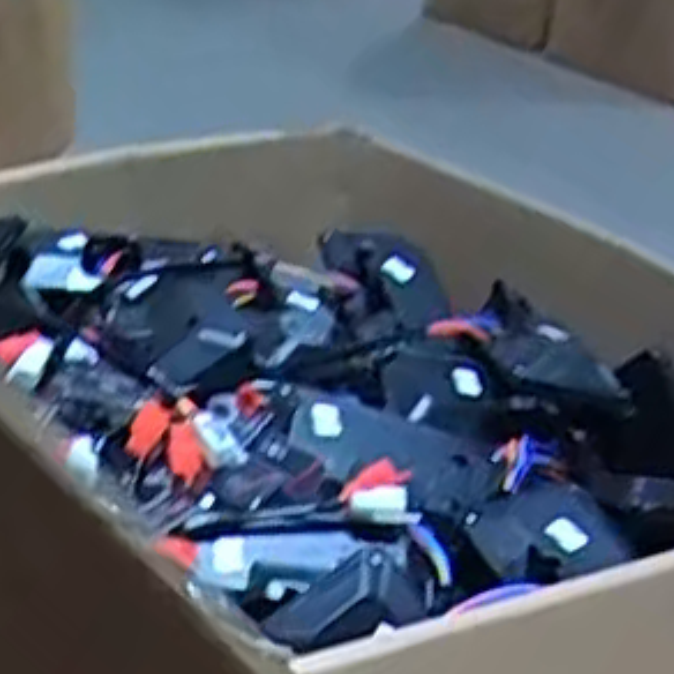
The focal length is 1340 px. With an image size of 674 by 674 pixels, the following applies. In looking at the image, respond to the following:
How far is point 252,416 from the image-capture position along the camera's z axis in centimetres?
86.2

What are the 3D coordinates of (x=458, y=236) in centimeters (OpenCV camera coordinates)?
(11.0, -9.1, 123.6)

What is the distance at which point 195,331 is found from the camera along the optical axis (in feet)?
2.843

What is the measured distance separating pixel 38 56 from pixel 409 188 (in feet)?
1.357

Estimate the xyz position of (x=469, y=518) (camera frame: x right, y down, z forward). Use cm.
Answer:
(8.1, 11.1, 82.0)

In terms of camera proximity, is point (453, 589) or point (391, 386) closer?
point (453, 589)

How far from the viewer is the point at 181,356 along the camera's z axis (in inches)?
33.41

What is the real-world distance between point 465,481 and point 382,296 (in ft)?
0.689

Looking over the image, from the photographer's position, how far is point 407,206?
126.9cm

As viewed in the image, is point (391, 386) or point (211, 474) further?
point (391, 386)

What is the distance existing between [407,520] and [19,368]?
26.8 centimetres

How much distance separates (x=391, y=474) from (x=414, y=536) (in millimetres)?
40

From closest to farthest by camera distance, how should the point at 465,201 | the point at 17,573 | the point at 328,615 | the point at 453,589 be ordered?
the point at 17,573 → the point at 328,615 → the point at 453,589 → the point at 465,201

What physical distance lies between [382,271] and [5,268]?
0.963 feet

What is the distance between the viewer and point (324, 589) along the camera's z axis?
69.2cm

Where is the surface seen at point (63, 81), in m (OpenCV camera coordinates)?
(-0.292, -0.272, 1.426)

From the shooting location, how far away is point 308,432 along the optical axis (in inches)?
33.28

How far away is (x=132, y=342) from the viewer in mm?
899

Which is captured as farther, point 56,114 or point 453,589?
point 56,114

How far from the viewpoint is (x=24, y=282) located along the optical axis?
3.426 ft

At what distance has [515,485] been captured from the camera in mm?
865

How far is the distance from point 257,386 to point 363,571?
0.706 feet

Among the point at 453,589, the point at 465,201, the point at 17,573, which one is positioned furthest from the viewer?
the point at 465,201
